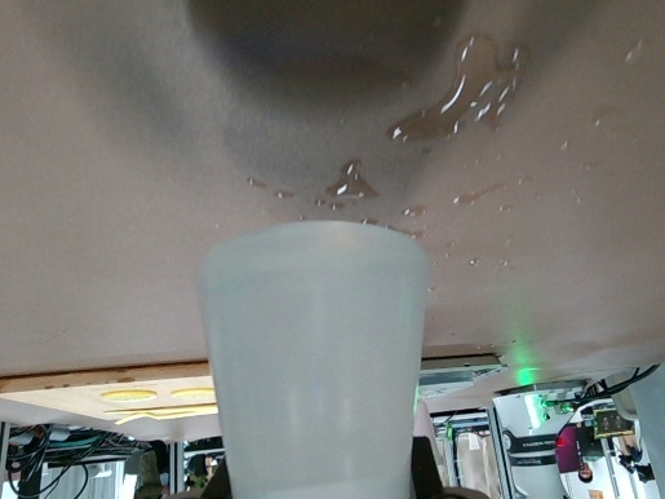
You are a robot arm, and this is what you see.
Compare the depth of the spot at (549, 427) and the bottle located at (311, 379); which is closer to the camera? Answer in a sentence. I'd say the bottle located at (311, 379).
need distance the spot at (298, 17) to the bottle located at (311, 379)
Tell me briefly. Estimated: 93 mm.
So how far away from us is the spot at (69, 151) in this picture? Answer in a sentence. It's roughly 180 mm from the lens.
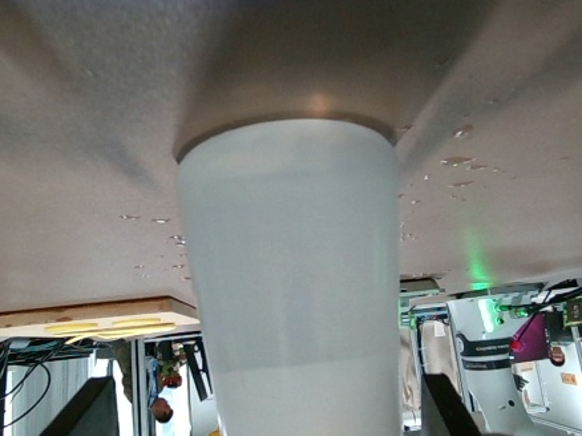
need distance the bottle located at (296, 313) to the spot at (59, 278)
Tell me briefly. Estimated: 300 mm.
So how far away from us is the bottle located at (296, 313) in this picture? Answer in a sentence. It's roughly 132 mm from the lens.
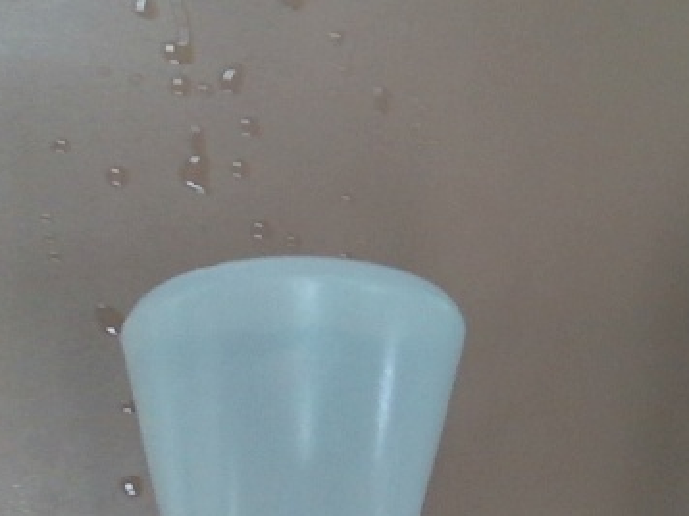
need distance the spot at (260, 349) to the whitish bottle located at (295, 515)
Tell me briefly. Estimated: 28 mm.
So how far away from us is the spot at (260, 349) in this picture? Answer in a sentence. It's roughly 127 mm from the lens.
